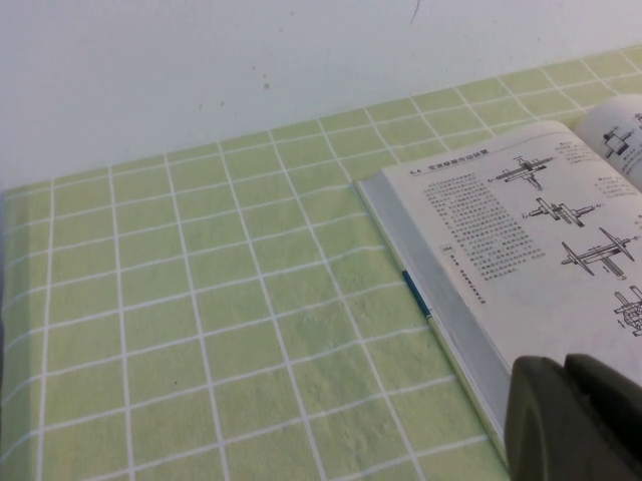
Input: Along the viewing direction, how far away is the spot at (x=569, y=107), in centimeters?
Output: around 57.5 cm
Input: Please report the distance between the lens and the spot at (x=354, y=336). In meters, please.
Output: around 0.383 m
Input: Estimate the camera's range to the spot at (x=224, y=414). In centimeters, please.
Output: around 34.6 cm
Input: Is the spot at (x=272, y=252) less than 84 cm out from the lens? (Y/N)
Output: Y
